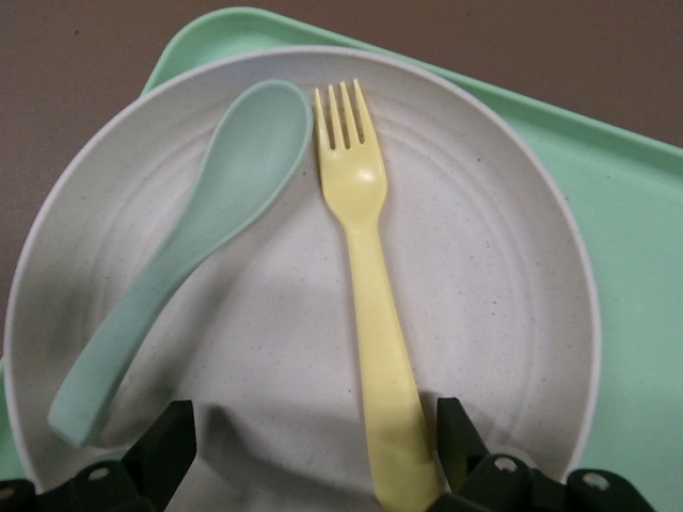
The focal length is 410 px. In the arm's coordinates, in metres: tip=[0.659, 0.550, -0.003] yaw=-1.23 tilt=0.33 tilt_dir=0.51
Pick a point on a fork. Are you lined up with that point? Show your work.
Fork: pixel (349, 155)
Spot straight below the gripper: (317, 407)
Offset right in the image ≈ 0.015 m
Offset up in the image ≈ 0.096 m
Image right, in the arm's axes = (cos(yaw), sin(yaw)) = (cos(-1.23), sin(-1.23)) = (0.334, -0.942)
Image up, in the arm's axes = (-sin(yaw), cos(yaw)) = (0.942, 0.334)
Move = offset right × image right + offset up × image up = 0.015 × (0.334, -0.942) + 0.096 × (0.942, 0.334) = (0.095, 0.018) m
Target = tip + move = (0.659, 0.550) + (0.095, 0.018) = (0.754, 0.568) m
Distance to move = √(0.095² + 0.018²) = 0.097 m
Lined up (within 0.02 m)? 0.097 ≥ 0.02, so no
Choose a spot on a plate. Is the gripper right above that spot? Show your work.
Plate: pixel (252, 341)
Spot straight below the gripper: (317, 407)
Offset right in the image ≈ -0.024 m
Offset up in the image ≈ 0.026 m
Image right, in the arm's axes = (cos(yaw), sin(yaw)) = (cos(-1.23), sin(-1.23)) = (0.334, -0.942)
Image up, in the arm's axes = (-sin(yaw), cos(yaw)) = (0.942, 0.334)
Move = offset right × image right + offset up × image up = -0.024 × (0.334, -0.942) + 0.026 × (0.942, 0.334) = (0.016, 0.031) m
Target = tip + move = (0.659, 0.550) + (0.016, 0.031) = (0.675, 0.581) m
Distance to move = √(0.016² + 0.031²) = 0.035 m
Lined up (within 0.02 m)? 0.035 ≥ 0.02, so no
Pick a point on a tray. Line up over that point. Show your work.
Tray: pixel (620, 178)
Spot straight below the gripper: (317, 407)
Offset right in the image ≈ 0.126 m
Offset up in the image ≈ 0.089 m
Image right, in the arm's axes = (cos(yaw), sin(yaw)) = (cos(-1.23), sin(-1.23)) = (0.334, -0.942)
Image up, in the arm's axes = (-sin(yaw), cos(yaw)) = (0.942, 0.334)
Move = offset right × image right + offset up × image up = 0.126 × (0.334, -0.942) + 0.089 × (0.942, 0.334) = (0.126, -0.089) m
Target = tip + move = (0.659, 0.550) + (0.126, -0.089) = (0.785, 0.461) m
Distance to move = √(0.126² + (-0.089)²) = 0.154 m
Already lined up (within 0.02 m)? 0.154 ≥ 0.02, so no
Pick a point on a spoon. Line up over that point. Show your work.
Spoon: pixel (261, 136)
Spot straight below the gripper: (317, 407)
Offset right in the image ≈ -0.018 m
Offset up in the image ≈ 0.103 m
Image right, in the arm's axes = (cos(yaw), sin(yaw)) = (cos(-1.23), sin(-1.23)) = (0.334, -0.942)
Image up, in the arm's axes = (-sin(yaw), cos(yaw)) = (0.942, 0.334)
Move = offset right × image right + offset up × image up = -0.018 × (0.334, -0.942) + 0.103 × (0.942, 0.334) = (0.091, 0.051) m
Target = tip + move = (0.659, 0.550) + (0.091, 0.051) = (0.750, 0.601) m
Distance to move = √(0.091² + 0.051²) = 0.104 m
Already lined up (within 0.02 m)? 0.104 ≥ 0.02, so no
